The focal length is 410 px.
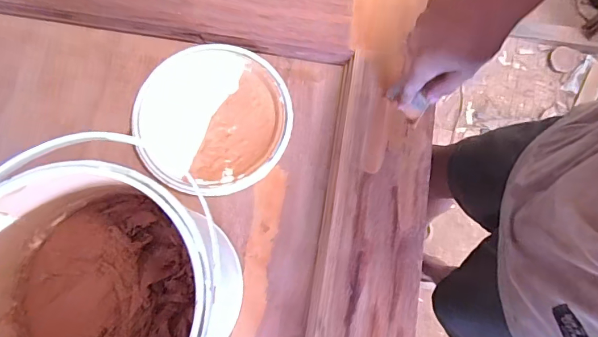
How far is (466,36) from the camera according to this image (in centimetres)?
36.2

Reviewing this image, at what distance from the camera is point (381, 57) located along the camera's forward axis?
49.4 cm

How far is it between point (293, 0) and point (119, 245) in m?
0.346

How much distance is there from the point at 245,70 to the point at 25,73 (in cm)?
26.5

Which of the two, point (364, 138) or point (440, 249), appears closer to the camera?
point (364, 138)

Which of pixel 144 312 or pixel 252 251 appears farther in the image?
pixel 252 251

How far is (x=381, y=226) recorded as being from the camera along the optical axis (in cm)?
44.6

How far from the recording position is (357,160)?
1.531 feet

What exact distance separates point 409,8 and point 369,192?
23.9cm

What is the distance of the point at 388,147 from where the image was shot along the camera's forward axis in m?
0.469

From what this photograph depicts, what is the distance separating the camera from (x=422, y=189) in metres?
0.455

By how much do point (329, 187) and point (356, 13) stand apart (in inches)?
8.59

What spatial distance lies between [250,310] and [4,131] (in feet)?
1.140

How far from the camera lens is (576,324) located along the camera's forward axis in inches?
16.69

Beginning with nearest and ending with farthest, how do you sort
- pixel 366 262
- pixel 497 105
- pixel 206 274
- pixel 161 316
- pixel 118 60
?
pixel 206 274 → pixel 161 316 → pixel 366 262 → pixel 118 60 → pixel 497 105

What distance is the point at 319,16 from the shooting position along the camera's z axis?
50.6 centimetres

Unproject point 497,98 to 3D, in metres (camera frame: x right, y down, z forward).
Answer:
(0.691, -0.242, 1.443)

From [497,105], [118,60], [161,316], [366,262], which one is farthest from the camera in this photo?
[497,105]

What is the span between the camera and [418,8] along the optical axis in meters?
0.515

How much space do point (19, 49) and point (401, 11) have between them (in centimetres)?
47.1

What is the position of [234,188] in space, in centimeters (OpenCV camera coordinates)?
(-7.1, 2.2, 45.6)

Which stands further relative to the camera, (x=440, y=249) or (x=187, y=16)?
(x=440, y=249)

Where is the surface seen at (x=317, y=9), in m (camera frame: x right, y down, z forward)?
(0.023, -0.194, 0.507)
